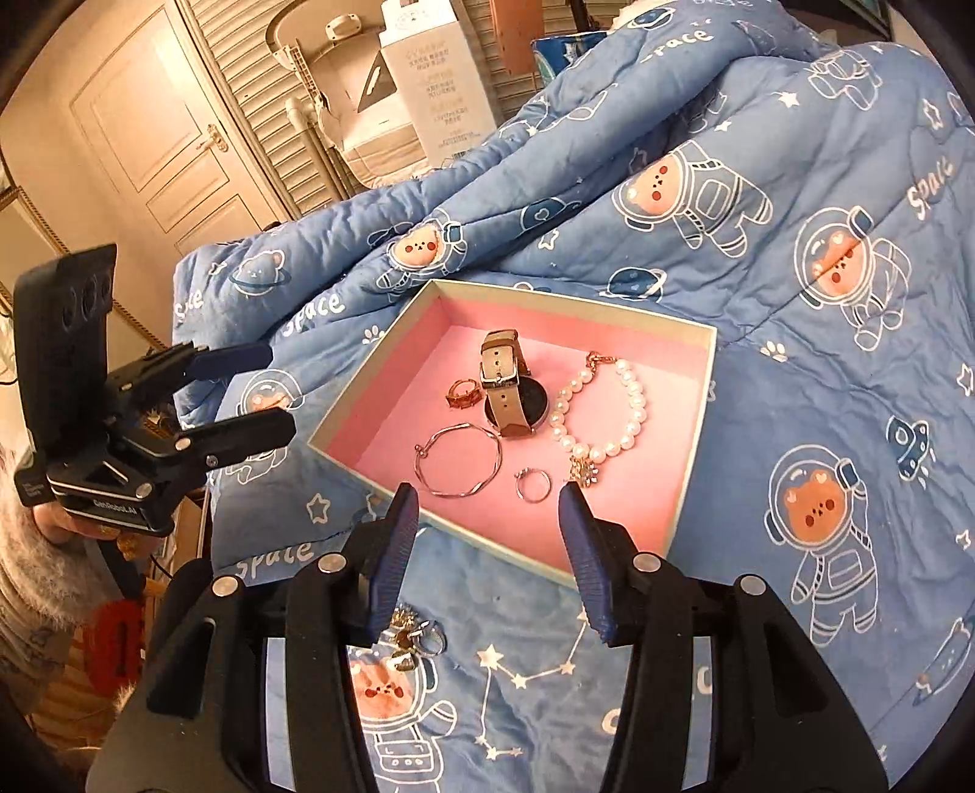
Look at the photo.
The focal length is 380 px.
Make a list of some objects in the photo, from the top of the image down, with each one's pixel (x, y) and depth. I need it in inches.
wrist watch: [503, 363], 7.6 in
rose gold ring: [468, 399], 9.9 in
pink open box: [395, 401], 10.6 in
white pearl bracelet: [584, 459], 8.1 in
silver ring: [426, 628], 6.8 in
gold keychain: [415, 638], 6.7 in

